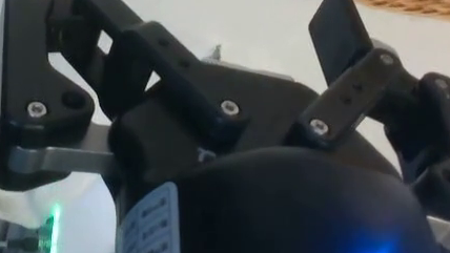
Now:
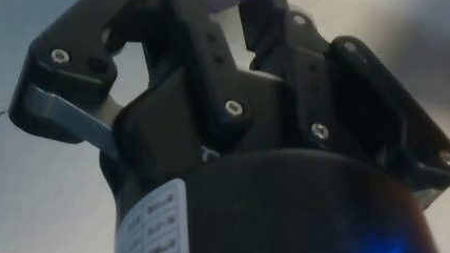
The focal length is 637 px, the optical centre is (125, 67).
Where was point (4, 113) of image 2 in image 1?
out of view
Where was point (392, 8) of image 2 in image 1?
out of view
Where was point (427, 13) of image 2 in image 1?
out of view
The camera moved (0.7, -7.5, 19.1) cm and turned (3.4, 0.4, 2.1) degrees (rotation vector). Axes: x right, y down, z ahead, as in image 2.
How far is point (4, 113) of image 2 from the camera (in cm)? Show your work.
Same point in image 1: out of view, so can't triangulate
Estimated depth ≈ 31.9 cm
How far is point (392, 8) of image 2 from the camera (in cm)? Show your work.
Same point in image 1: out of view, so can't triangulate
Estimated depth ≈ 28.2 cm
